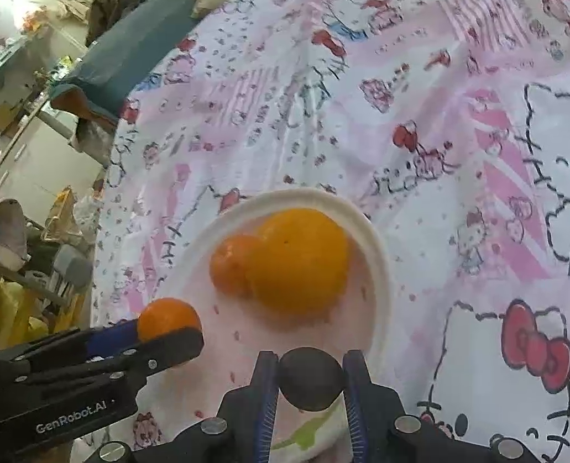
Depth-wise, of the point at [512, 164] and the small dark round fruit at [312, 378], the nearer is the small dark round fruit at [312, 378].
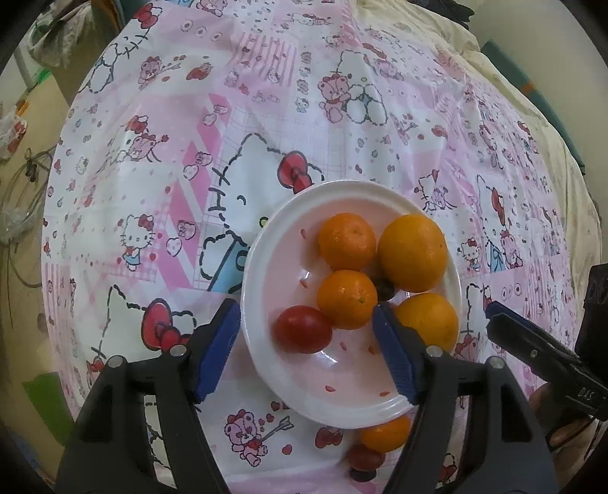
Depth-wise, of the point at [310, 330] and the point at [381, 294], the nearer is the point at [310, 330].
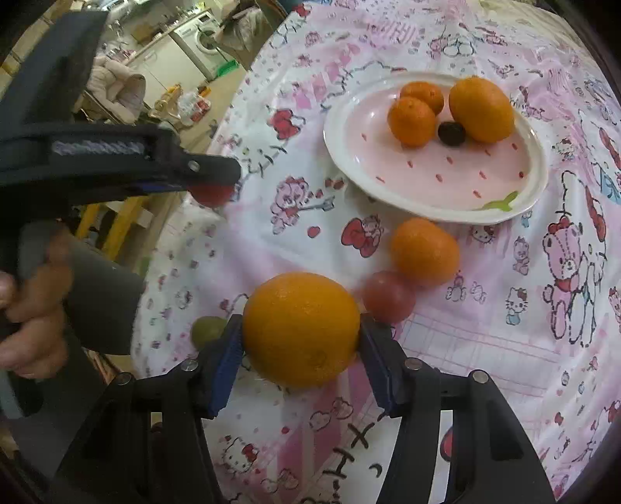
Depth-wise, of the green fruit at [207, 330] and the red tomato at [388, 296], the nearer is the red tomato.
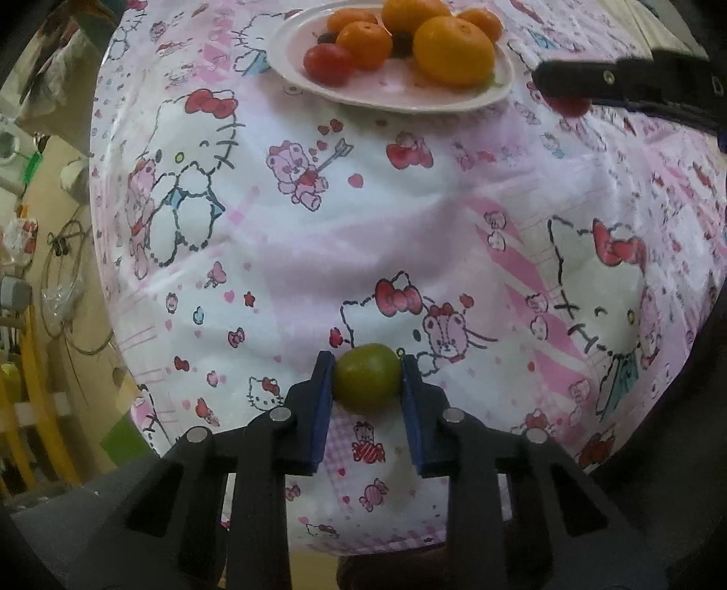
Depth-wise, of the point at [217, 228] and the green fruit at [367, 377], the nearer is the green fruit at [367, 377].
